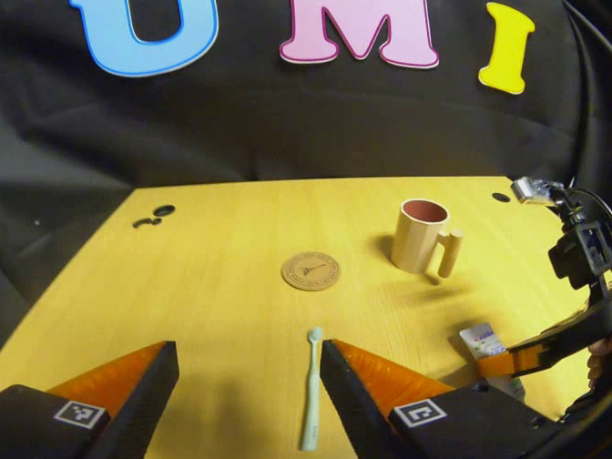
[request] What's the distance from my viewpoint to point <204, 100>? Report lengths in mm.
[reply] 520 millimetres or so.
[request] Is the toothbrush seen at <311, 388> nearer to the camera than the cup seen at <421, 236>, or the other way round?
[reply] The toothbrush sits closer.
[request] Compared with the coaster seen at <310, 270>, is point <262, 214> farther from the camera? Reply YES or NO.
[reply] YES
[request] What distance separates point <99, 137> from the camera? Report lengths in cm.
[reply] Roughly 51 centimetres from the viewpoint.
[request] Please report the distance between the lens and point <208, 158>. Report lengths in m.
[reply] 0.62 metres.
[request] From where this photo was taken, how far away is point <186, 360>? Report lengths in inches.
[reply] Point <186, 360> sits about 11 inches away.
